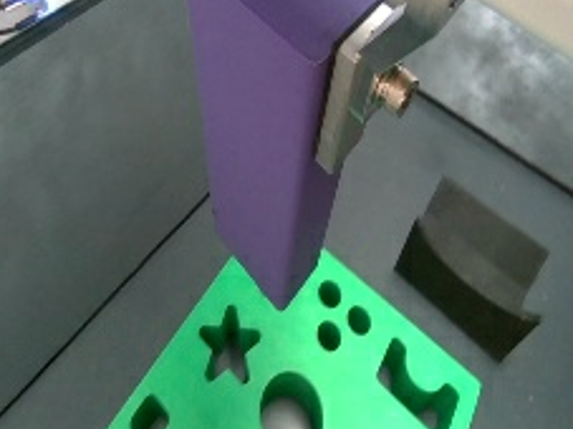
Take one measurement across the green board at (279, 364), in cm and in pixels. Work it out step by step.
Physical size ≈ 26.7 cm
Edge pixels: (155, 364), (458, 364)
Apparent size = 458 − 155 = 303 px
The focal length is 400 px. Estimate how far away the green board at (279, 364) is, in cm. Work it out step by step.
Depth = focal length × physical size ÷ apparent size = 400 × 26.7 ÷ 303 = 35.2 cm
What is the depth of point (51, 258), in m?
0.394
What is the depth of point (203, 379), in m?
0.340
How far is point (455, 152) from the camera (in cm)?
53.8
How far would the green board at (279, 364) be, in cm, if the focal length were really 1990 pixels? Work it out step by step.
Depth = focal length × physical size ÷ apparent size = 1990 × 26.7 ÷ 303 = 175.4 cm
